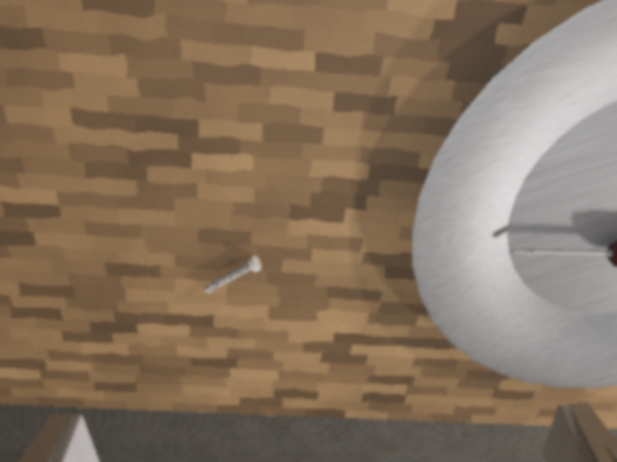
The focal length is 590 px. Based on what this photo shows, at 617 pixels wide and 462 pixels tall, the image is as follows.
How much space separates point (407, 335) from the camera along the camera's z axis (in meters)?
0.331

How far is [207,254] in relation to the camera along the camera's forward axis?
0.978ft

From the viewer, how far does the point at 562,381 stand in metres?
0.333

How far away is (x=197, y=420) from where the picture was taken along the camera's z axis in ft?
4.506

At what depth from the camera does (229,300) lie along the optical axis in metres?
0.315

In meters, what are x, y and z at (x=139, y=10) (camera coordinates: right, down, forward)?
(-0.065, -0.085, 0.233)

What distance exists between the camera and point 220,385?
35.2 cm

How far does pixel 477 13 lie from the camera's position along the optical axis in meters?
0.235

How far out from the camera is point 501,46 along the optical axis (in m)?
0.243

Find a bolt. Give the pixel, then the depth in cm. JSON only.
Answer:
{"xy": [236, 273], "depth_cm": 29.8}
